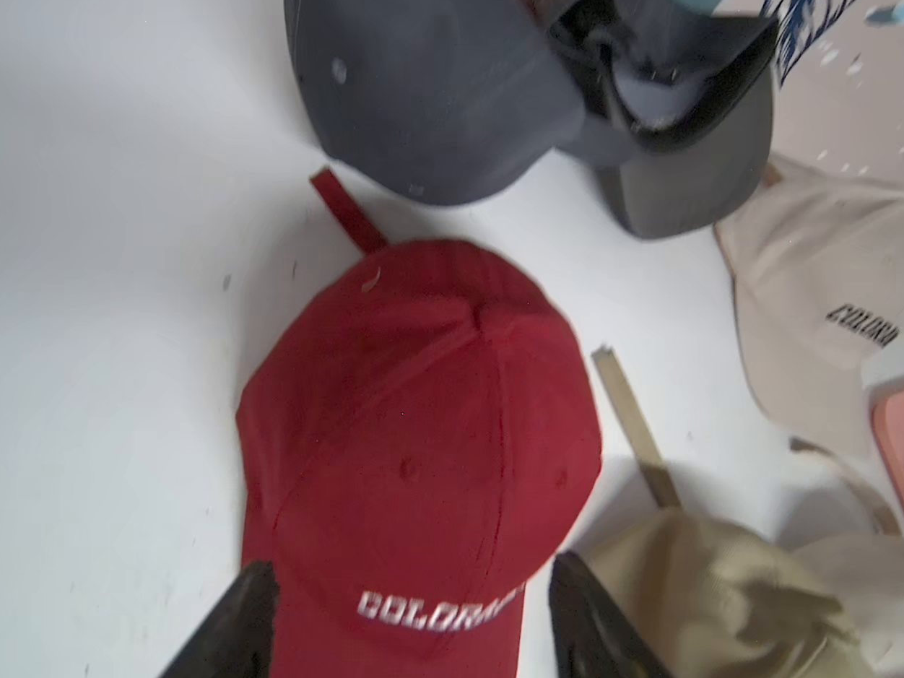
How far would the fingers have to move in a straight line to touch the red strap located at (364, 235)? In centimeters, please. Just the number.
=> 24.7
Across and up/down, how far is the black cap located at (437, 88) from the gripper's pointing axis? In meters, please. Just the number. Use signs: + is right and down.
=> [0.014, -0.069]
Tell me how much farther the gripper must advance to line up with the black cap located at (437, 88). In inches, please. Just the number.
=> 7.0
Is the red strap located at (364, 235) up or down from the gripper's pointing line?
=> down
